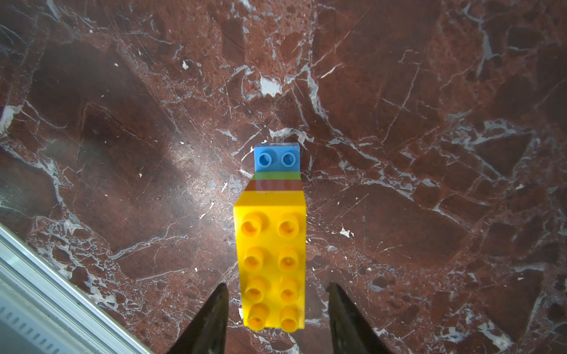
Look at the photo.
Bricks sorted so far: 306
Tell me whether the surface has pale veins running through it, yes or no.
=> Yes, it does.
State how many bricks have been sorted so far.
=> 306 bricks
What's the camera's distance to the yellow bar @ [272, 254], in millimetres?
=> 90 mm
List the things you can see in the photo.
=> Toy bricks, marbled surface, metallic edge, gripper fingers
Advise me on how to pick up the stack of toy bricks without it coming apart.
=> Grip it gently by its opposite sides and lift it straight up without twisting.
